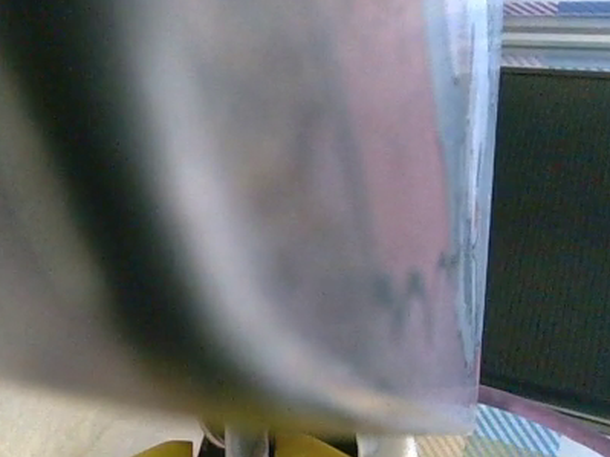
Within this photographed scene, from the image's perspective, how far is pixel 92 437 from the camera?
0.497ft

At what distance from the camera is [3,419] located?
0.394ft

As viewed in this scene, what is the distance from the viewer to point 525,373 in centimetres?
44.6

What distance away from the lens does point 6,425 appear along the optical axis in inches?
4.78
